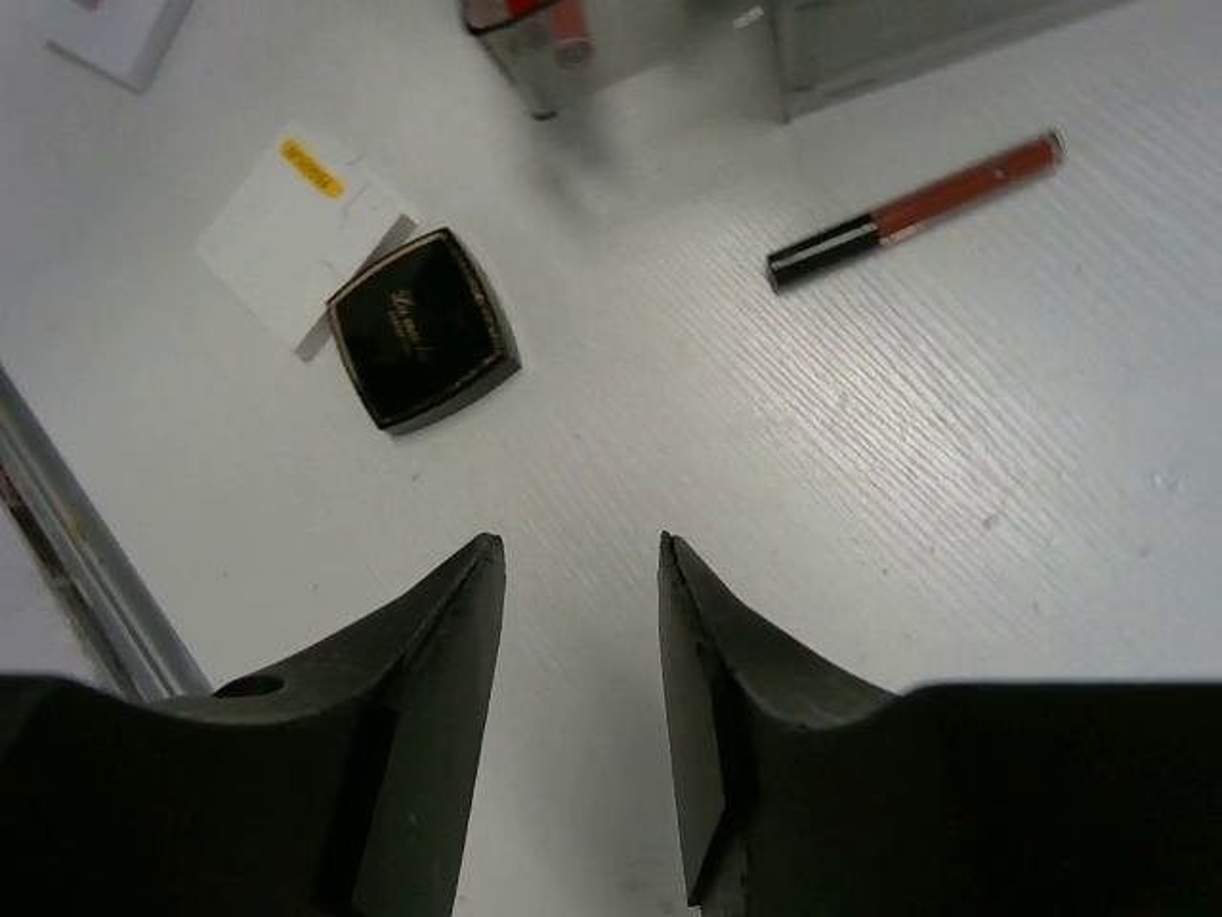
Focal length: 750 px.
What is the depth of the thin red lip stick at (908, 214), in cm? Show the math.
Actual size ≈ 10.5 cm
Endpoints: (770, 275), (1062, 147)
Size in the image = √((1062 − 770)² + (275 − 147)²) = 319 px
Distance = focal length × actual size / size in the image = 750 × 10.5 / 319 = 24.7 cm
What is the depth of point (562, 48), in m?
0.216
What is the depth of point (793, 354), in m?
0.276
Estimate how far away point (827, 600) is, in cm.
26.5
